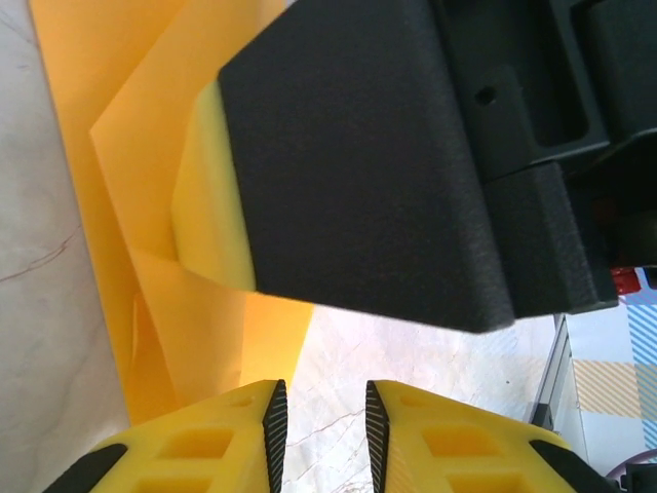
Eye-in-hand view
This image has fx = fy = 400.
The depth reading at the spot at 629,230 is 6.8 centimetres.
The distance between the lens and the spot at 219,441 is 6.9 centimetres.
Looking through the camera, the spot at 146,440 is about 6.4 centimetres away.
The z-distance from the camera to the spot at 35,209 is 8.7 centimetres.
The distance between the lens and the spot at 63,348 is 8.8 centimetres.
